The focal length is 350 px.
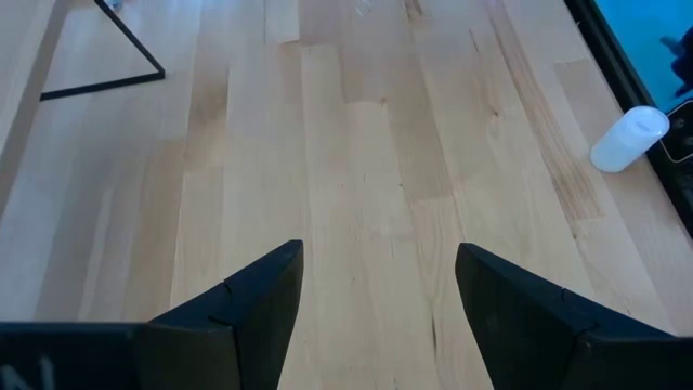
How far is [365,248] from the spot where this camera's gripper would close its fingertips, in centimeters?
22.2

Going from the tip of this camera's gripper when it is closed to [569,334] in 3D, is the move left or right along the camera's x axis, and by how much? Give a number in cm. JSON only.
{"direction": "right", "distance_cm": 2.7}

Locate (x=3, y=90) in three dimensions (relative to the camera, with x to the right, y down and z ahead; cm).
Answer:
(-25.9, -8.1, 26.1)

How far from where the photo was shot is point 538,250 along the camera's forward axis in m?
0.311

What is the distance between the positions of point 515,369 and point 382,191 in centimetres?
27.9

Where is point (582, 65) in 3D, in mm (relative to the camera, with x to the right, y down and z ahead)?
(258, -147, 384)

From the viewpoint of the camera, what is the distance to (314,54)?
43.6 centimetres

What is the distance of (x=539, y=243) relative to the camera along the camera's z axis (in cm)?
31.3

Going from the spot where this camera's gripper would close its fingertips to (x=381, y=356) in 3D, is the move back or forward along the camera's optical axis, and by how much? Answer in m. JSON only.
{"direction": "forward", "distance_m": 0.182}

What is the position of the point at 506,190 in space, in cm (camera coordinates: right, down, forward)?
(15.1, -0.8, 33.6)

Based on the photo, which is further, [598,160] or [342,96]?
[342,96]

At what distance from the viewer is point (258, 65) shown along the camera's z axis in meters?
0.440

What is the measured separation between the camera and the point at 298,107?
40.6cm

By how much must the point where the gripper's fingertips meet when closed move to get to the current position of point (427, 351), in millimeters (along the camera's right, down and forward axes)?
(54, 108, 180)

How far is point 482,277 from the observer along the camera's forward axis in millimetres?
89

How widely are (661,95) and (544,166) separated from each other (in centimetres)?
14.2

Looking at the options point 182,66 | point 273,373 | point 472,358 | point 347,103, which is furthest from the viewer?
point 182,66

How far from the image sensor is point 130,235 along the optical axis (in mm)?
366

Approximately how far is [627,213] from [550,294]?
0.322 m

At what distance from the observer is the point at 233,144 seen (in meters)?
0.396

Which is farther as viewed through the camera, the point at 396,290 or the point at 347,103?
the point at 347,103

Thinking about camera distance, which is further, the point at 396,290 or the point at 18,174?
the point at 18,174

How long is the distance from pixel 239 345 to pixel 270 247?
28.9 centimetres

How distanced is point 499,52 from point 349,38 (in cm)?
18.1

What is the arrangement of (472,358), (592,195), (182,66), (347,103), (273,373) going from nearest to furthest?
(273,373) → (472,358) → (592,195) → (347,103) → (182,66)

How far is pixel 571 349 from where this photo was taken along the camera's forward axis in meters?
0.059

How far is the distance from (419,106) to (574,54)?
0.187 meters
